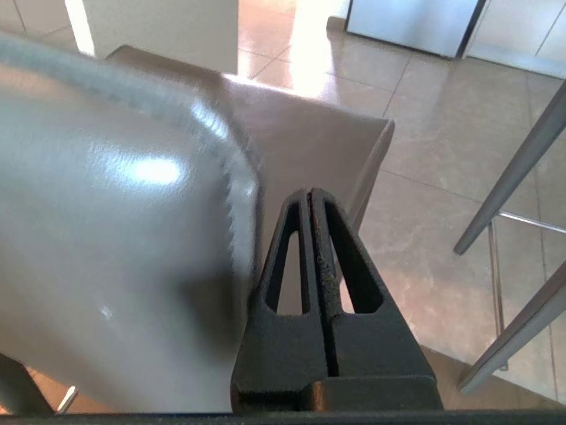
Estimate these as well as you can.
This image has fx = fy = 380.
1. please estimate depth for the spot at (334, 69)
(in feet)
around 6.3 ft
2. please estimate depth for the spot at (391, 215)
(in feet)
around 4.0 ft
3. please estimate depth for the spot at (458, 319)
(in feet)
around 3.2 ft
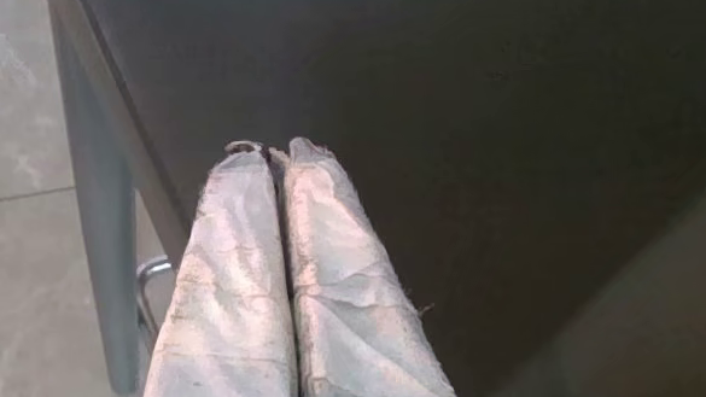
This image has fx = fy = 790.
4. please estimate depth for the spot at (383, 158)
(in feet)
around 1.0 ft
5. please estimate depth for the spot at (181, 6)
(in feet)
around 1.1 ft
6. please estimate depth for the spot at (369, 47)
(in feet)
around 1.1 ft
